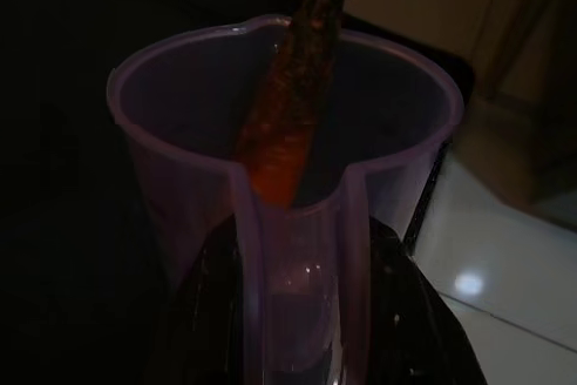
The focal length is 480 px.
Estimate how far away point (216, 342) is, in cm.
6.6
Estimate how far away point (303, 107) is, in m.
0.165
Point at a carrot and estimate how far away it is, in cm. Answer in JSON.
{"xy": [273, 142], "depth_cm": 16.6}
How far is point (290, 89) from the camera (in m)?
0.164
